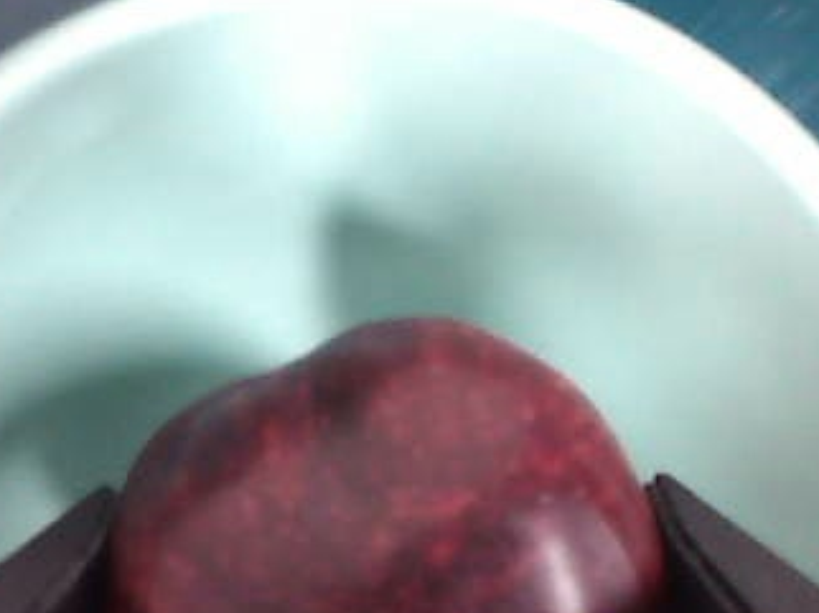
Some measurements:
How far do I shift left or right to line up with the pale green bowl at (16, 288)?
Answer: left by 0.05 metres
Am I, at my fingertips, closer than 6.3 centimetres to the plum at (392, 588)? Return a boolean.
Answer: true
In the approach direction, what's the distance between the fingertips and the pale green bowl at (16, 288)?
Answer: 0.02 metres
